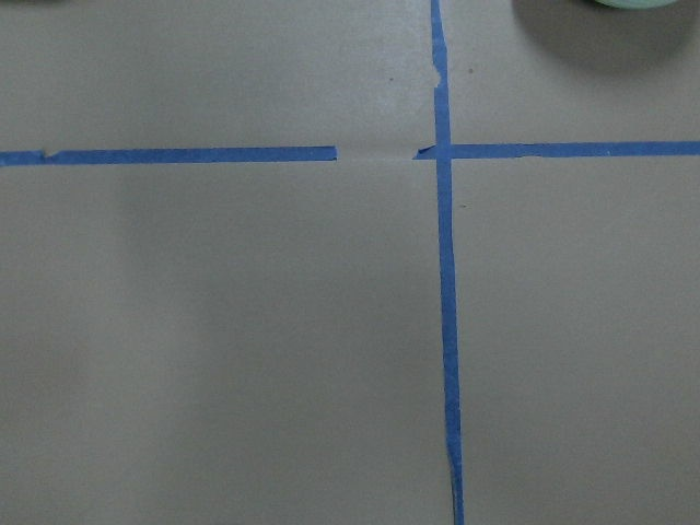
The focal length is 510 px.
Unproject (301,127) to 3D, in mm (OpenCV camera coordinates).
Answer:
(-34, -90, 341)

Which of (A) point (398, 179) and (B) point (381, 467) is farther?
(A) point (398, 179)

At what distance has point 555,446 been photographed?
0.32 meters

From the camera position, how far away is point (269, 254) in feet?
1.09

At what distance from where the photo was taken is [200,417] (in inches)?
12.57

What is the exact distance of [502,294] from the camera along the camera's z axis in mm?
330

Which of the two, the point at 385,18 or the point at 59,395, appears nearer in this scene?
the point at 59,395

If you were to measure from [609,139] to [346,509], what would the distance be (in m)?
0.30

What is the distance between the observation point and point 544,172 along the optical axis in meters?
0.34

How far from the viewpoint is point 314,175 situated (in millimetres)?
337

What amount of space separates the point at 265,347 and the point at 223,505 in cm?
10.0

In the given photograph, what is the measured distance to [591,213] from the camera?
33.7 cm

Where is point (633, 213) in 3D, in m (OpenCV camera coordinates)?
(0.189, -0.031, 0.337)

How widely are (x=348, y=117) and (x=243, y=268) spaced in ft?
0.41

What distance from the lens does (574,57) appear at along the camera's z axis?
0.35 meters

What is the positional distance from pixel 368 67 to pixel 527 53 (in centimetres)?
11.1

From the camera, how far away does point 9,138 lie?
337 mm

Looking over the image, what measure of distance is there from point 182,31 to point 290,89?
0.09 meters

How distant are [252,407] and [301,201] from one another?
13.6 cm

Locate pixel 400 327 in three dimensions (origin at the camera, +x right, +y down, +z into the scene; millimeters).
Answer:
(32, 43, 327)

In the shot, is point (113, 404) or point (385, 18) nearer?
point (113, 404)
